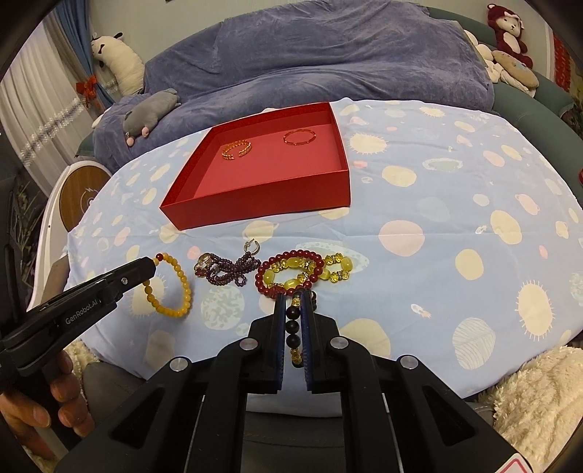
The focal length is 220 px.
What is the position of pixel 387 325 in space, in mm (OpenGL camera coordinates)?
(78, -66, -166)

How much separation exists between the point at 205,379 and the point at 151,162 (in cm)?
65.2

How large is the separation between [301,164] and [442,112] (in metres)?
0.375

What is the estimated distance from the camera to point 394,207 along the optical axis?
0.773 ft

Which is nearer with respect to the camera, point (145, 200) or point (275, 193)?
point (275, 193)

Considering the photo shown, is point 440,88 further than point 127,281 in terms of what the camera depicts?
Yes

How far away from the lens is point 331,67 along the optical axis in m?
0.835

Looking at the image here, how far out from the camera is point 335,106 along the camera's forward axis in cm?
43.6

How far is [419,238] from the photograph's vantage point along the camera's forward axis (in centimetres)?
20.5

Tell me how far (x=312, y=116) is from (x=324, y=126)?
3.1cm

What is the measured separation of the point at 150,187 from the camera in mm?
416

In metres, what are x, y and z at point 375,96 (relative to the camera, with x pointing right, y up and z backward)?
(0.347, 0.623, -0.751)

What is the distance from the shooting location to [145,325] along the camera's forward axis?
215mm

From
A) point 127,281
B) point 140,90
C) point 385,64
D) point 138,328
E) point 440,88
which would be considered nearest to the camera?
point 127,281

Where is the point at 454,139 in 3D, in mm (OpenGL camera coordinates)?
(288, 187, -293)

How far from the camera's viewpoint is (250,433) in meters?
0.137

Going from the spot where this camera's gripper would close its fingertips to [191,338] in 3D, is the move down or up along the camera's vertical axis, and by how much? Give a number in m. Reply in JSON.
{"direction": "down", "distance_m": 0.057}

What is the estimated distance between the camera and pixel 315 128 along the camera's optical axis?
0.385 m

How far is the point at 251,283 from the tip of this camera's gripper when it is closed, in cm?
10.0

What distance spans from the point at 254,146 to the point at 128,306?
0.341 meters

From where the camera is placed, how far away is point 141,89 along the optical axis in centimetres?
115.7

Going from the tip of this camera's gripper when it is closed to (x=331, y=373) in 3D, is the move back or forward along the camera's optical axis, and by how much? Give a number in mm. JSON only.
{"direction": "back", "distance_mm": 61}

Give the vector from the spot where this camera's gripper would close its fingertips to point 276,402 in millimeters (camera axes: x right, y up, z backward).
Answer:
(-14, -90, -19)

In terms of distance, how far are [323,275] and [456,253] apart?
13.9 cm

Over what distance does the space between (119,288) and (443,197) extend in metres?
0.325

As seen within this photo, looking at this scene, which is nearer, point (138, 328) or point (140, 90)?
point (138, 328)

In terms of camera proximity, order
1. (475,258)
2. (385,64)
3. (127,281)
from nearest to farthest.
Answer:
(127,281) → (475,258) → (385,64)
